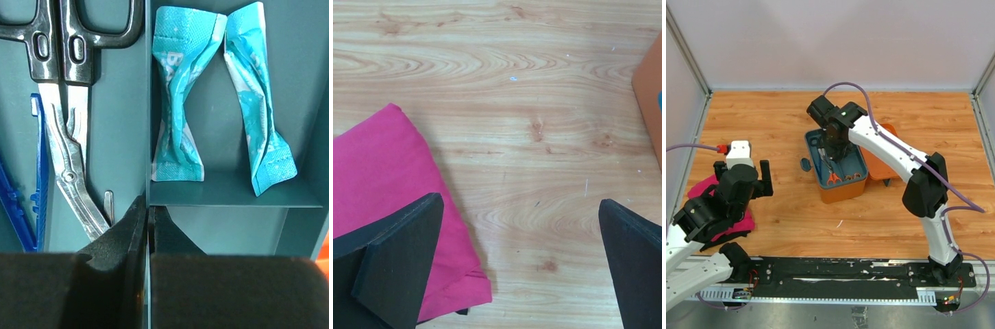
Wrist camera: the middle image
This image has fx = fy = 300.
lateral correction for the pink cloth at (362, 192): left
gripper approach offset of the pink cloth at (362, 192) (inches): 3.8
